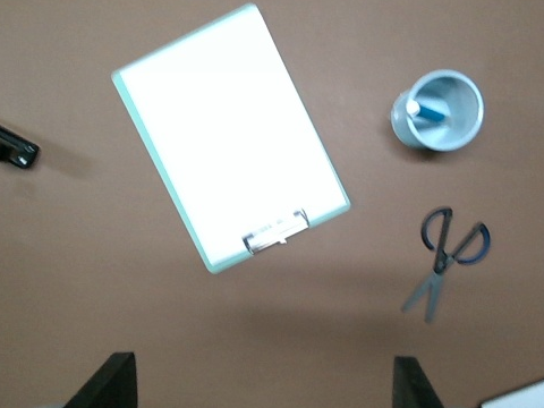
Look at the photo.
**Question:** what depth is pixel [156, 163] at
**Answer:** 0.624 m

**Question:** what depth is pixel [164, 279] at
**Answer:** 0.635 m

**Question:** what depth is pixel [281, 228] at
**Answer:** 0.613 m

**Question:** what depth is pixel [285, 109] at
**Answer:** 0.605 m

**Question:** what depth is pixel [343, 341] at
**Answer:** 0.621 m

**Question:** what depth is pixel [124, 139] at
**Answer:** 0.626 m

